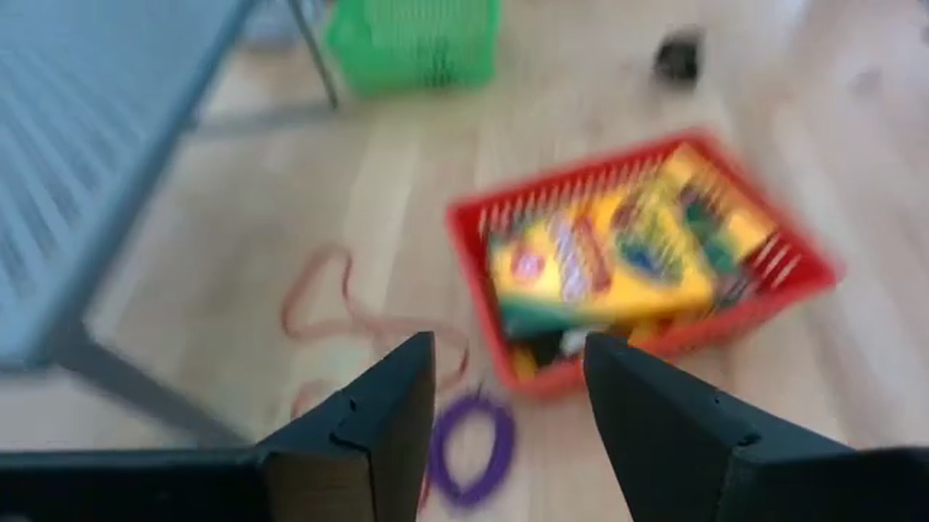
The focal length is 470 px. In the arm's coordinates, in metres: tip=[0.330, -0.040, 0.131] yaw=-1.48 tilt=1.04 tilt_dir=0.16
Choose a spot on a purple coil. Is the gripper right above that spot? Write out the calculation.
Purple coil: pixel (466, 495)
Spot straight below the gripper: (525, 495)
Gap right in the image ≈ -0.027 m
Gap up in the image ≈ 0.001 m
Image right, in the arm's axes = (cos(yaw), sin(yaw)) = (cos(-1.48), sin(-1.48)) = (0.091, -0.996)
Image up, in the arm's axes = (-sin(yaw), cos(yaw)) = (0.996, 0.091)
Move = gap right · image right + gap up · image up = -0.027 · (0.091, -0.996) + 0.001 · (0.996, 0.091) = (-0.001, 0.027) m
New position = tip + move = (0.330, -0.040) + (-0.001, 0.027) = (0.329, -0.013) m
Distance to move = √((-0.001)² + 0.027²) = 0.027 m
Lined up (within 0.02 m)? 0.027 ≥ 0.02, so no
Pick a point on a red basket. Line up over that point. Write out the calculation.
Red basket: pixel (791, 270)
Spot straight below the gripper: (525, 495)
Gap right in the image ≈ 0.131 m
Gap up in the image ≈ 0.080 m
Image right, in the arm's axes = (cos(yaw), sin(yaw)) = (cos(-1.48), sin(-1.48)) = (0.091, -0.996)
Image up, in the arm's axes = (-sin(yaw), cos(yaw)) = (0.996, 0.091)
Move = gap right · image right + gap up · image up = 0.131 · (0.091, -0.996) + 0.080 · (0.996, 0.091) = (0.092, -0.123) m
New position = tip + move = (0.330, -0.040) + (0.092, -0.123) = (0.422, -0.163) m
Distance to move = √(0.092² + (-0.123)²) = 0.154 m
Lined up to begin with (within 0.02 m)? 0.154 ≥ 0.02, so no
